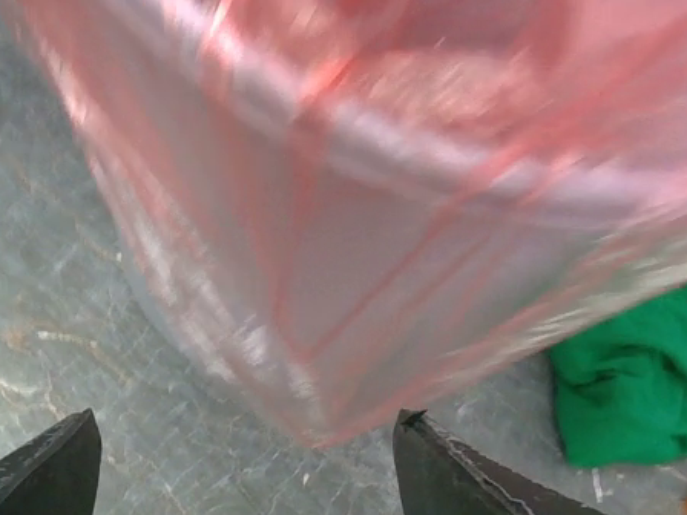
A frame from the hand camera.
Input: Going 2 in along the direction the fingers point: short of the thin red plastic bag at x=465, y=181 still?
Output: No
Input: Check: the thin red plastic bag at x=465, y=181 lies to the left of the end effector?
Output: No
